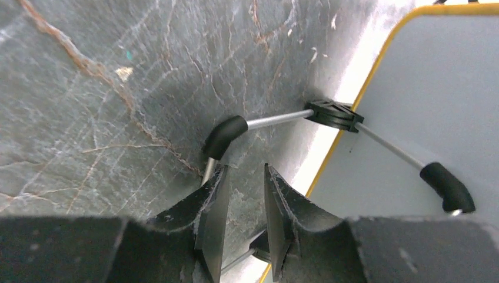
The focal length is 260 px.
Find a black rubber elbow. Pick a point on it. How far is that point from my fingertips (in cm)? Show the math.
Where the fingertips would meet: at (245, 171), depth ~ 15.0 cm
Black rubber elbow: at (233, 127), depth ~ 13.0 cm
Ahead = object depth - fingertip depth = 13.0 - 15.0 = -2.0 cm
Right of the fingertips ~ -0.6 cm
Down from the fingertips ~ -2.5 cm
Distance = sqrt(ahead**2 + right**2 + down**2) = sqrt((-2.0)**2 + (-0.6)**2 + (-2.5)**2) = 3.3 cm
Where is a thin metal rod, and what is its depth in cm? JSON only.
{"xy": [264, 122], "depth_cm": 15.8}
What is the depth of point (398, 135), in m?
0.17
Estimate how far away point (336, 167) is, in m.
0.21
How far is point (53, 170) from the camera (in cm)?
7.6
